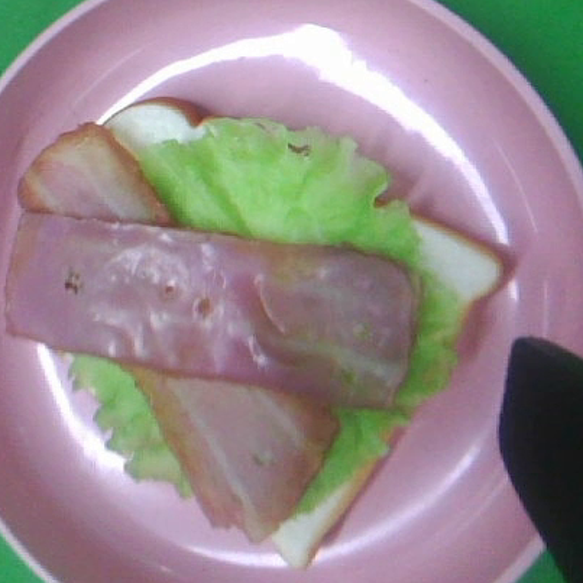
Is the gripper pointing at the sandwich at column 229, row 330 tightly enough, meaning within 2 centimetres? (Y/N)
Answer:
N
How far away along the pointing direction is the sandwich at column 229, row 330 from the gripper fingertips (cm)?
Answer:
The sandwich at column 229, row 330: 7.7 centimetres.
